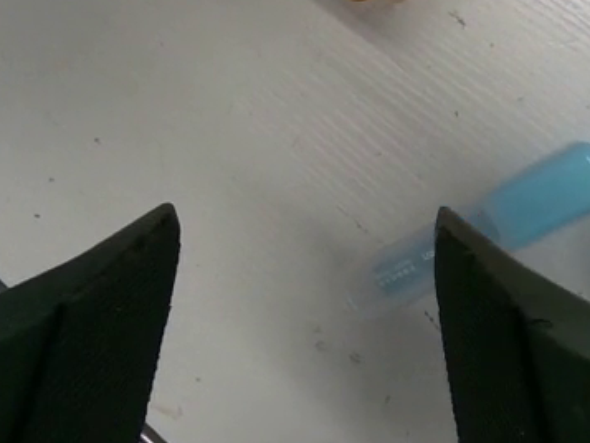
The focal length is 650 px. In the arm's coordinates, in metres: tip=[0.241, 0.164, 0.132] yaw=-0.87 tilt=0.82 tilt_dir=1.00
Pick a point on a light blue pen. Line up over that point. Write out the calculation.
Light blue pen: pixel (569, 185)
Spot straight below the gripper: (407, 156)
Gap right in the picture ~ 0.063 m
Gap up in the picture ~ -0.006 m
Picture right, in the arm's axes = (cos(yaw), sin(yaw)) = (cos(-0.87), sin(-0.87)) = (0.645, -0.764)
Picture up, in the arm's axes = (-sin(yaw), cos(yaw)) = (0.764, 0.645)
Move = gap right * picture right + gap up * picture up = 0.063 * (0.645, -0.764) + (-0.006) * (0.764, 0.645) = (0.036, -0.052) m
Goal = tip + move = (0.241, 0.164) + (0.036, -0.052) = (0.277, 0.112) m
Length of the move = sqrt(0.036**2 + (-0.052)**2) = 0.063 m
Already lined up (within 0.02 m)? 0.063 >= 0.02, so no
